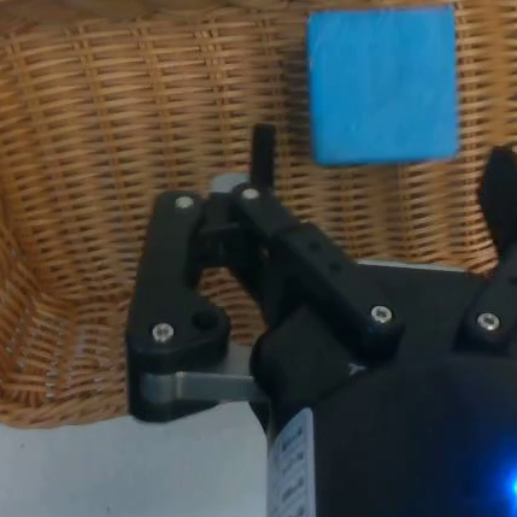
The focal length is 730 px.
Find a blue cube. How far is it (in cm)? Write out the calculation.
Pixel: (382, 66)
Edges: (379, 9), (386, 162)
Apparent span = √((386 − 379)² + (162 − 9)²) = 153 px
Physical span ≈ 5.1 cm
Distance = focal length × physical span ÷ apparent span = 730 × 5.1 ÷ 153 = 24.3 cm
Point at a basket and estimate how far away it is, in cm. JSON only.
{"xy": [77, 88], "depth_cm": 29.9}
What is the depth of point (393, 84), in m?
0.250
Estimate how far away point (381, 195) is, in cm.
33.1
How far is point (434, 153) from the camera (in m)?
0.260
